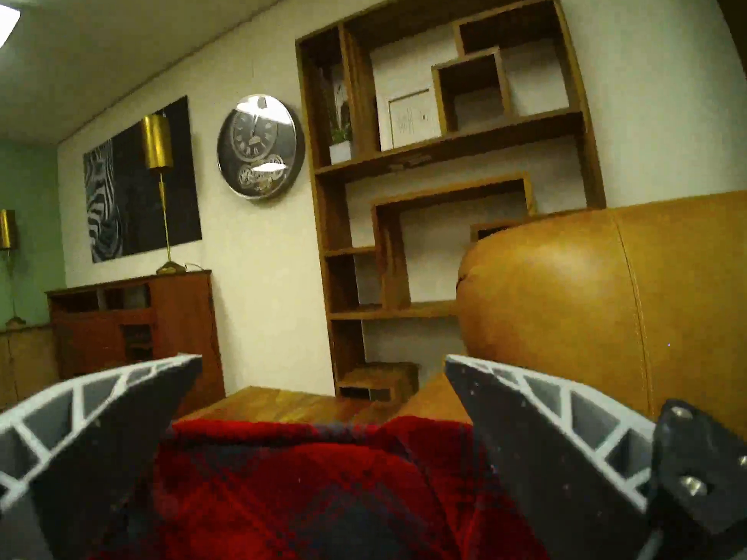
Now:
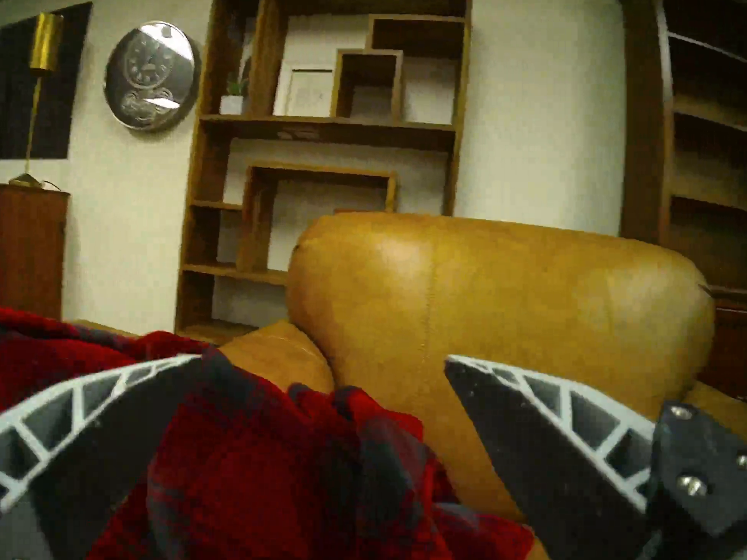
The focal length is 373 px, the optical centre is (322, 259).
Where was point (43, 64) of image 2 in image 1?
[161, 162]
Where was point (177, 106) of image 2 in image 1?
[288, 168]
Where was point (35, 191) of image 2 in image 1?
[180, 274]
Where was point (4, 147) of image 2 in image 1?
[140, 241]
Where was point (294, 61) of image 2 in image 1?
[388, 92]
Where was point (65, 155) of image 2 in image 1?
[199, 237]
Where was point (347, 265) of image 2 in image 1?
[525, 287]
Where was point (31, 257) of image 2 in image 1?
[189, 333]
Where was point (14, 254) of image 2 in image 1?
[173, 334]
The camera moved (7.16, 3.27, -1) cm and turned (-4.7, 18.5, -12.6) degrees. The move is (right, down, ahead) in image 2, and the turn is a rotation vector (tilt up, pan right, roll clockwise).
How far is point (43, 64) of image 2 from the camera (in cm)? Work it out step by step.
Same point in image 1: (161, 162)
Lens distortion: too large to triangulate
Depth by eye ≈ 189.7 cm
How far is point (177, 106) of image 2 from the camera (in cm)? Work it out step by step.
Same point in image 1: (288, 168)
Lens distortion: small
Corrected for the turn = (288, 168) rotated by (4.7, -18.5, 12.6) degrees = (184, 106)
Parallax in x = 184 - 177 = 7 px, too small to triangulate
Depth by eye ≈ 184.3 cm
